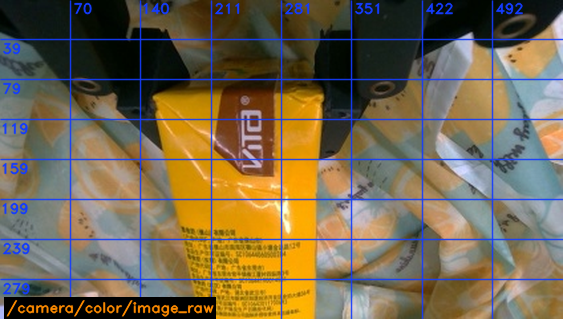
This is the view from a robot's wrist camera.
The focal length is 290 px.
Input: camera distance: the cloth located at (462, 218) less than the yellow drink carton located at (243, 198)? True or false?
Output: false
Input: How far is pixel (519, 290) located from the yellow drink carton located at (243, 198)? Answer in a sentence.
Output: Measured in 3D, the distance from pixel (519, 290) to the yellow drink carton located at (243, 198) is 5.4 inches.
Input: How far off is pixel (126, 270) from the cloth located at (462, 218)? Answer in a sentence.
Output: Measured in 3D, the distance from the cloth located at (462, 218) to pixel (126, 270) is 5.8 inches.
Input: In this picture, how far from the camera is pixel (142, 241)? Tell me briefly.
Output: Looking through the camera, pixel (142, 241) is about 5.4 inches away.
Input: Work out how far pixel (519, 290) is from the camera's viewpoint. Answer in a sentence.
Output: Seen from the camera, pixel (519, 290) lies at a depth of 5.0 inches.
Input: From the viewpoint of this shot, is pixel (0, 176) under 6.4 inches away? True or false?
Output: true
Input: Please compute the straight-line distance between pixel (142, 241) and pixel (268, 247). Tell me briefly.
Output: The distance from pixel (142, 241) to pixel (268, 247) is 3.6 inches.
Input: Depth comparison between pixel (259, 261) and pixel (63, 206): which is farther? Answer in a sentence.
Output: Comparing pixel (259, 261) with pixel (63, 206), the object at greater depth is pixel (63, 206).
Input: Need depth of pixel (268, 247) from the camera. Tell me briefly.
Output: Pixel (268, 247) has a depth from the camera of 2.9 inches.
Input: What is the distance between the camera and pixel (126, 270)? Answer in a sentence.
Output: From the viewpoint of this photo, pixel (126, 270) is 5.4 inches away.
